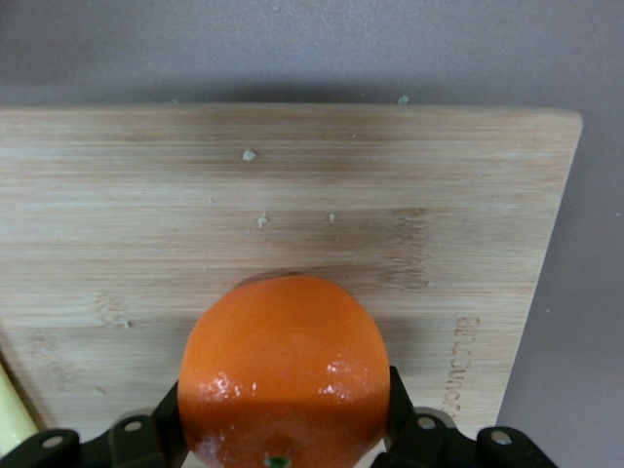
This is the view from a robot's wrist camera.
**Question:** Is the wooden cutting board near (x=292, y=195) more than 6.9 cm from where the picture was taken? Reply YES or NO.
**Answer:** YES

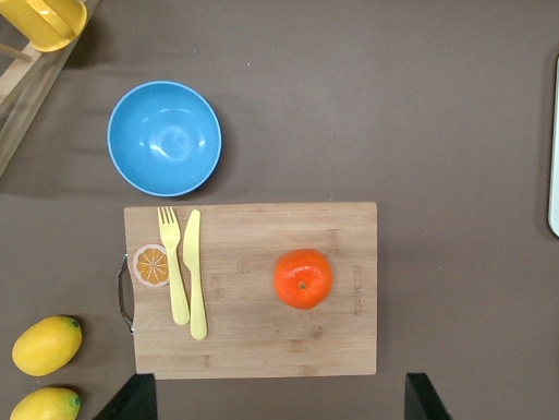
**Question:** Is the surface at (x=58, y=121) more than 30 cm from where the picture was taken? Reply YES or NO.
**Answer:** YES

